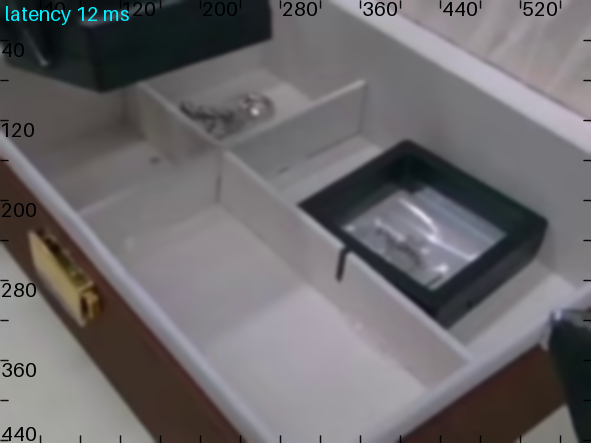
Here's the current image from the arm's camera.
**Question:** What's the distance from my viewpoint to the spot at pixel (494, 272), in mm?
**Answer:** 302 millimetres

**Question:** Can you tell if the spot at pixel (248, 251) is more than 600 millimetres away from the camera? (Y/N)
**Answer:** N

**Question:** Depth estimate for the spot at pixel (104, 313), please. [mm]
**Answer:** 248 millimetres

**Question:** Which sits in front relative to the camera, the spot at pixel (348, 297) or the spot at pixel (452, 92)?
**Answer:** the spot at pixel (348, 297)

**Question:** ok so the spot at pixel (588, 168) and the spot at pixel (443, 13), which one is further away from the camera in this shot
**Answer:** the spot at pixel (443, 13)

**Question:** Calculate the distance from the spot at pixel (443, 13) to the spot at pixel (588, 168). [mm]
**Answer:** 99 millimetres

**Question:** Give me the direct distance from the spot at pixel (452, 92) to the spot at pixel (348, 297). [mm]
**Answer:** 99 millimetres

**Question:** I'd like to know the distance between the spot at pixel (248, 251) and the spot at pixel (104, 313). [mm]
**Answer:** 80 millimetres

